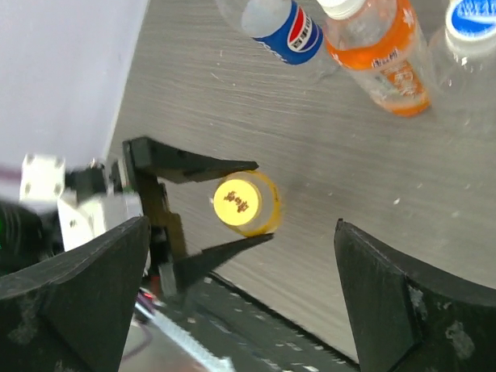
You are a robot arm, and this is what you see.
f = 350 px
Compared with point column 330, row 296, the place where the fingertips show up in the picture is higher.
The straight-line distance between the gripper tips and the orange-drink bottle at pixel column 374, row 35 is 184 millimetres.
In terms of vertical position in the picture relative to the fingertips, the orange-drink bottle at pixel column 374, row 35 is further up.
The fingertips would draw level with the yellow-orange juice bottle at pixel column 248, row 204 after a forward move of 49 millimetres.
